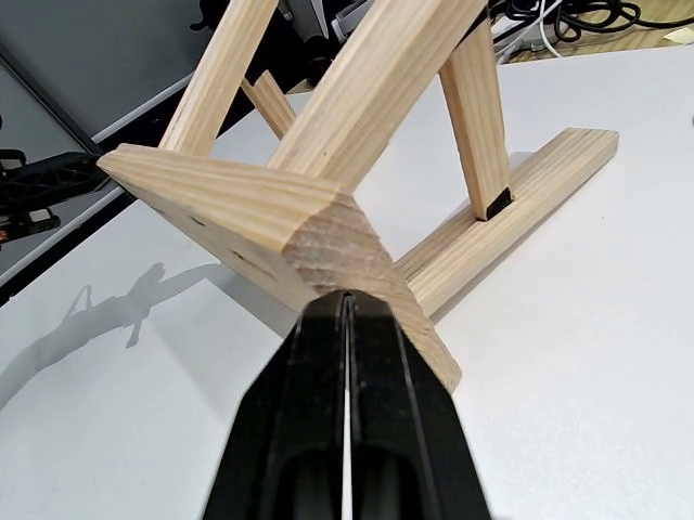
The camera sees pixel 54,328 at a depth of 0.42 m.
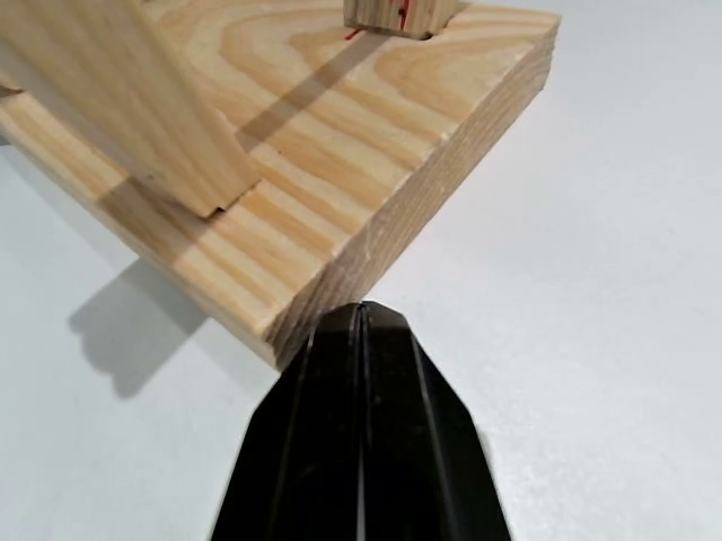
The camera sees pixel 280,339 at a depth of 0.09 m.
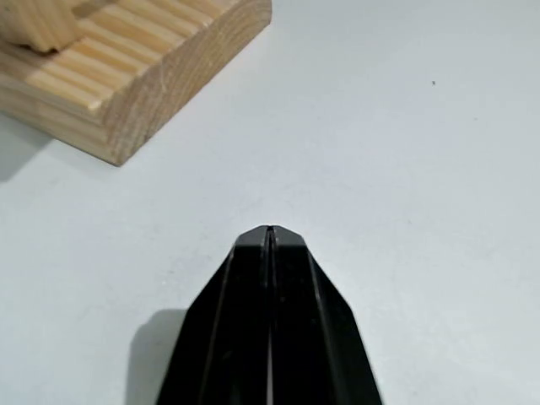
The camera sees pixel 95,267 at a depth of 0.10 m.
